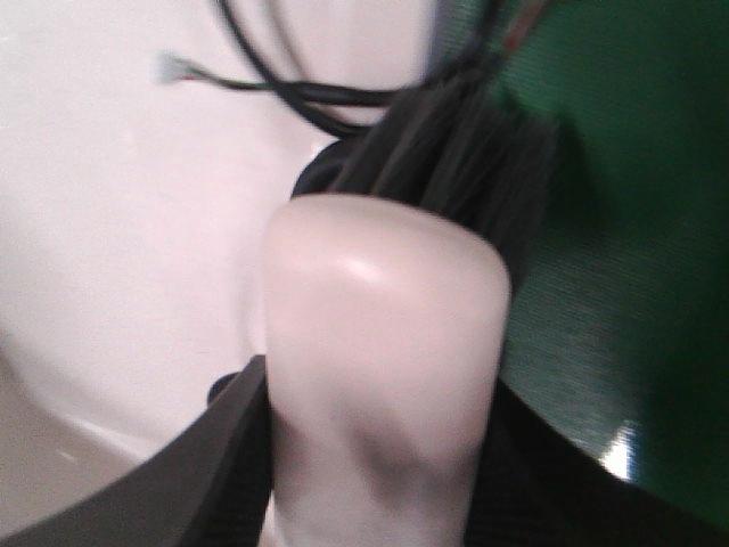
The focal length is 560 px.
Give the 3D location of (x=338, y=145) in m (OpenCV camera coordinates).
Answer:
(-0.007, -0.030, 0.155)

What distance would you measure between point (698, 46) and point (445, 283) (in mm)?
79

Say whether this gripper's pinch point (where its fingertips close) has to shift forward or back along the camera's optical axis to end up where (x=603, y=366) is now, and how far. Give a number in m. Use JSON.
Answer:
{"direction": "forward", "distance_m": 0.030}

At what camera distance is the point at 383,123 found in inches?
4.76

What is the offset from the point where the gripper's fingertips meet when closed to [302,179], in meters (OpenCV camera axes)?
(-0.017, -0.050, 0.032)

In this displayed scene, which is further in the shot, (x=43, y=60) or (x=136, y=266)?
(x=136, y=266)

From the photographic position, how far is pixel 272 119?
5.80 inches

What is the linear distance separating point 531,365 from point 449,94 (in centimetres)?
7.8

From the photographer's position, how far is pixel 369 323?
8.5cm

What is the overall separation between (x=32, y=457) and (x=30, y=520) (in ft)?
0.077

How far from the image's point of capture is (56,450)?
230 millimetres

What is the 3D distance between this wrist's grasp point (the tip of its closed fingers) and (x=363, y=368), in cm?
3.5

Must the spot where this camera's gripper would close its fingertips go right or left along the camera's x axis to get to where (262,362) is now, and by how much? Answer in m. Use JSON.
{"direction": "left", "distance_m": 0.020}

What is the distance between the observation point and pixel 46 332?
0.709 feet

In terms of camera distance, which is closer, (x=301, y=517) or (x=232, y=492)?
(x=232, y=492)

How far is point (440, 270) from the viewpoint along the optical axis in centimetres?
8.3

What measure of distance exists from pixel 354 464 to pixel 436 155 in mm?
59

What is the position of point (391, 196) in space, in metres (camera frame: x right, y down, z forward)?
(0.005, -0.011, 0.103)

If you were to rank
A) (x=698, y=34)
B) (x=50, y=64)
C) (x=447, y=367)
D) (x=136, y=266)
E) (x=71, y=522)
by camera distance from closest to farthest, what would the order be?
1. (x=71, y=522)
2. (x=447, y=367)
3. (x=698, y=34)
4. (x=50, y=64)
5. (x=136, y=266)

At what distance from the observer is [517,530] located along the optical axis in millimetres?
71

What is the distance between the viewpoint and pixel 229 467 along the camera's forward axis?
0.247 feet

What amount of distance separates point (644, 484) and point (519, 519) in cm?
11.5

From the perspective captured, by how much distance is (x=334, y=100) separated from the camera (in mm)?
138

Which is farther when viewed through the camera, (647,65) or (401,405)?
(647,65)

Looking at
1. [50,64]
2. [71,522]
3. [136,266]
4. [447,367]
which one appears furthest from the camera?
[136,266]

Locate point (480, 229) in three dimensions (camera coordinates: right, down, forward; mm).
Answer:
(22, -5, 109)
